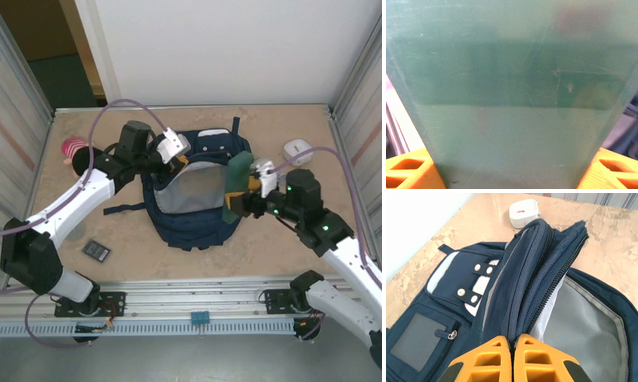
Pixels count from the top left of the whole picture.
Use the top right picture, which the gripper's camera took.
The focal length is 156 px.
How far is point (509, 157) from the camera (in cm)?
6.5
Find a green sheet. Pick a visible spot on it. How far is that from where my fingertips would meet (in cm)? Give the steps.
Where the fingertips would meet: at (512, 149), depth ≈ 9.4 cm
Green sheet: at (512, 98), depth ≈ 5.2 cm
Ahead = object depth − fingertip depth = 5.2 − 9.4 = -4.2 cm
Right of the fingertips ≈ 0.0 cm
Down from the fingertips ≈ -3.2 cm
Distance = √(ahead² + right² + down²) = √((-4.2)² + 0.0² + (-3.2)²) = 5.3 cm
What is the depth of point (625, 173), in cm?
5.9
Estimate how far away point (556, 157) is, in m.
0.064
